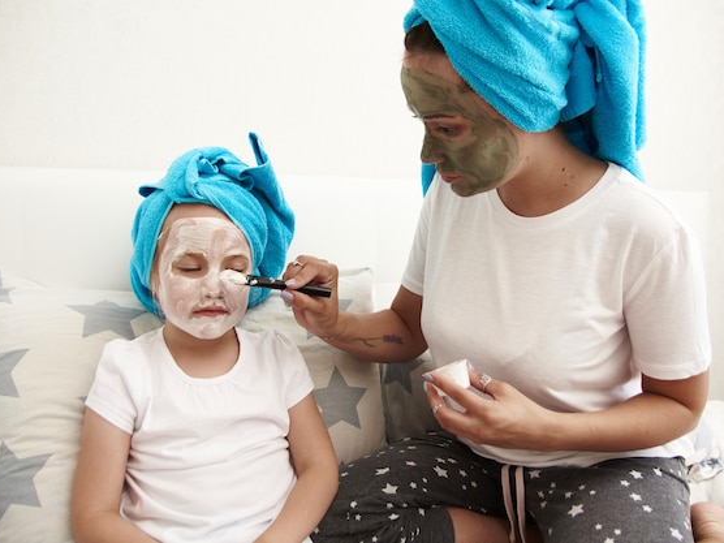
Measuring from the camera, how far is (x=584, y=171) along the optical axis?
985mm

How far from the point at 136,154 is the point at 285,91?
0.35 meters

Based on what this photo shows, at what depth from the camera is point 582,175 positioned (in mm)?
983

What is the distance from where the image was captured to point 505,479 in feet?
3.55

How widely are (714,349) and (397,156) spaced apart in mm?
1243

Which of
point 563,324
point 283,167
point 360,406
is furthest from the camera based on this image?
point 283,167

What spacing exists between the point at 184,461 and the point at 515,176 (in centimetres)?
65

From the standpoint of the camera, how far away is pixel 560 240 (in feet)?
3.21

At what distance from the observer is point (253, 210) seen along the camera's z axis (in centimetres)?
105

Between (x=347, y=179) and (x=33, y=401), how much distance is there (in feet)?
2.51

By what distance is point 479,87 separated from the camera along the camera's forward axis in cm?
86

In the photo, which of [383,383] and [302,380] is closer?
[302,380]

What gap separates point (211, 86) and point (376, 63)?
1.28 feet

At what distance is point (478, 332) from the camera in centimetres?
104

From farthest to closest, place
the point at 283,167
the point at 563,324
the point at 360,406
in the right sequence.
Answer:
the point at 283,167, the point at 360,406, the point at 563,324

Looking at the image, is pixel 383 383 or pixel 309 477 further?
pixel 383 383

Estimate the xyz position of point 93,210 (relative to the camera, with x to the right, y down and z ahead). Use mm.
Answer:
(-509, -116, 1213)

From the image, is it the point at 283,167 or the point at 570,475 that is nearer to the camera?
the point at 570,475

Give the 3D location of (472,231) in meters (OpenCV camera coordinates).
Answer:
(0.18, -0.07, 1.08)

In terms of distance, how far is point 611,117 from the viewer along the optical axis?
91cm

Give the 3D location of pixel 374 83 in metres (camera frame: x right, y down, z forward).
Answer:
(0.03, -0.44, 1.51)

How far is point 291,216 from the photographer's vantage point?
3.80 ft

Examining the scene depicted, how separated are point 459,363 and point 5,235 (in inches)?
33.4
